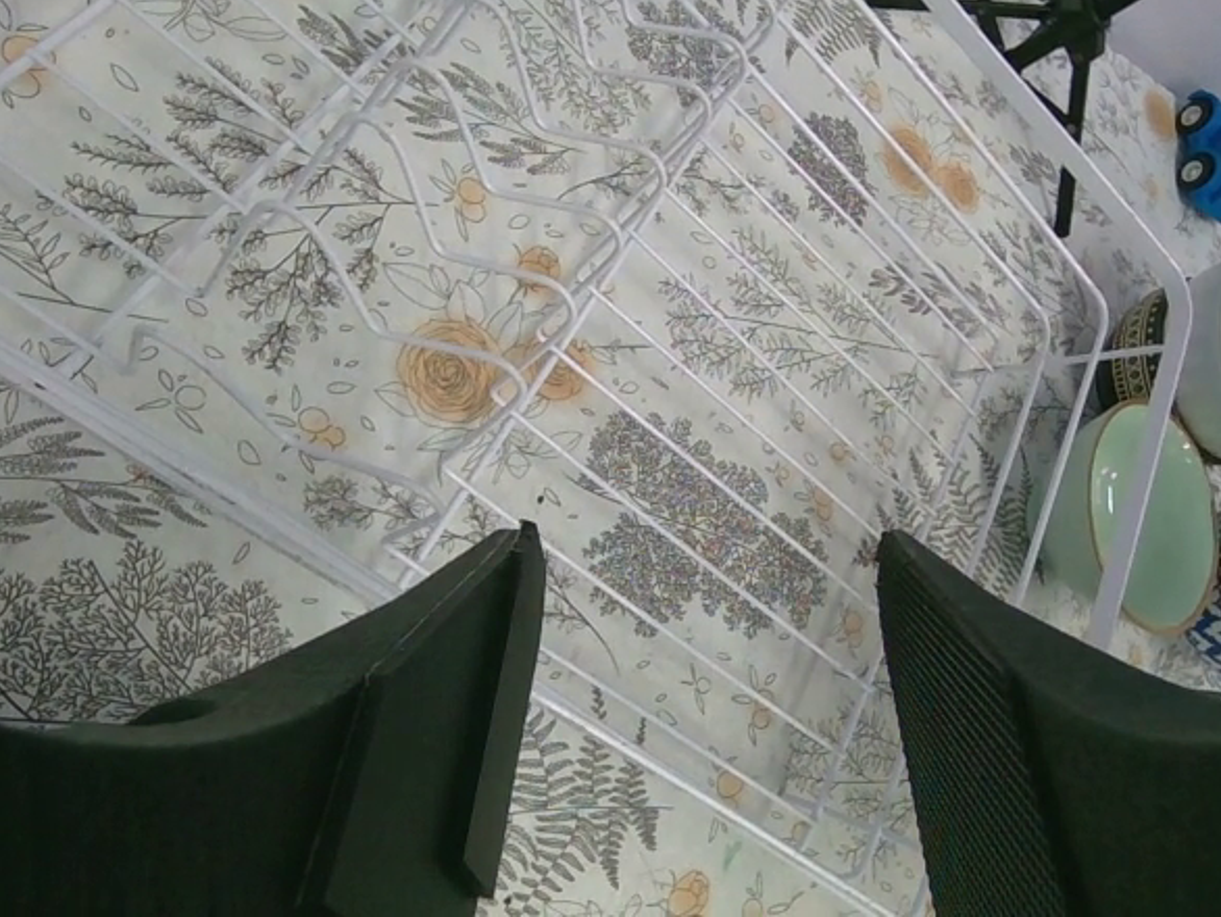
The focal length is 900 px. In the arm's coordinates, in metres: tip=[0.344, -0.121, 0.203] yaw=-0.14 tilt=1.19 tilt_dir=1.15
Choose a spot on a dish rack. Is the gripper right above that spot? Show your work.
Dish rack: at (567, 334)
Going straight down, the gripper lands at: (390, 585)
Error right in the image ≈ 0.059 m
Error up in the image ≈ 0.099 m
Image right, in the arm's axes = (cos(yaw), sin(yaw)) = (cos(-0.14), sin(-0.14)) = (0.990, -0.140)
Image up, in the arm's axes = (-sin(yaw), cos(yaw)) = (0.140, 0.990)
Move = error right * image right + error up * image up = 0.059 * (0.990, -0.140) + 0.099 * (0.140, 0.990) = (0.072, 0.090) m
Target = tip + move = (0.344, -0.121) + (0.072, 0.090) = (0.416, -0.031) m
Length of the move = sqrt(0.072^2 + 0.090^2) = 0.115 m
Lined up (within 0.02 m)? 0.115 >= 0.02, so no
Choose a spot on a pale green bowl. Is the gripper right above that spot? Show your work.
Pale green bowl: at (1176, 547)
Going straight down, the gripper lands at: (390, 585)
Error right in the image ≈ 0.406 m
Error up in the image ≈ 0.029 m
Image right, in the arm's axes = (cos(yaw), sin(yaw)) = (cos(-0.14), sin(-0.14)) = (0.990, -0.140)
Image up, in the arm's axes = (-sin(yaw), cos(yaw)) = (0.140, 0.990)
Move = error right * image right + error up * image up = 0.406 * (0.990, -0.140) + 0.029 * (0.140, 0.990) = (0.406, -0.028) m
Target = tip + move = (0.344, -0.121) + (0.406, -0.028) = (0.750, -0.149) m
Length of the move = sqrt(0.406^2 + (-0.028)^2) = 0.407 m
Lined up (within 0.02 m)? 0.407 >= 0.02, so no
